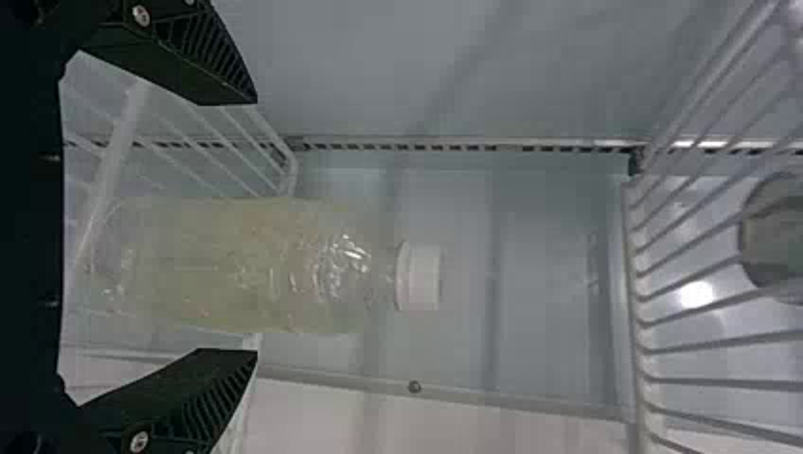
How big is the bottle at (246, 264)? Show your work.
Real size ≈ 15.1 cm
Opposite edges: (91, 261), (440, 268)
Size in pixels = sqrt((440 - 91)^2 + (268 - 261)^2) = 349 px
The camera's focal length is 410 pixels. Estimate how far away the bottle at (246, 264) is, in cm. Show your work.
Distance from the camera = focal length * real size / size in pixels = 410 * 15.1 / 349 = 17.7 cm
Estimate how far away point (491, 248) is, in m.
0.337
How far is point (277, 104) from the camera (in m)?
0.300
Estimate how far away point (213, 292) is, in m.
0.170
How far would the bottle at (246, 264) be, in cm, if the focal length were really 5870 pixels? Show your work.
Distance from the camera = focal length * real size / size in pixels = 5870 * 15.1 / 349 = 254.0 cm
